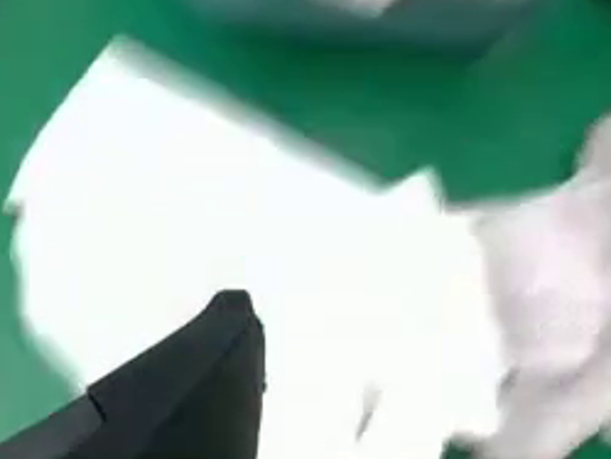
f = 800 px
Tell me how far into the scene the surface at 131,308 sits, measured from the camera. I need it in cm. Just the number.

38.5

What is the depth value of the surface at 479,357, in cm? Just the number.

42.5

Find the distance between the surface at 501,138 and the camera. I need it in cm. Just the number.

53.1

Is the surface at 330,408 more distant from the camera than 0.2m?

Yes.

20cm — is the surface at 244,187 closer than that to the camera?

No.

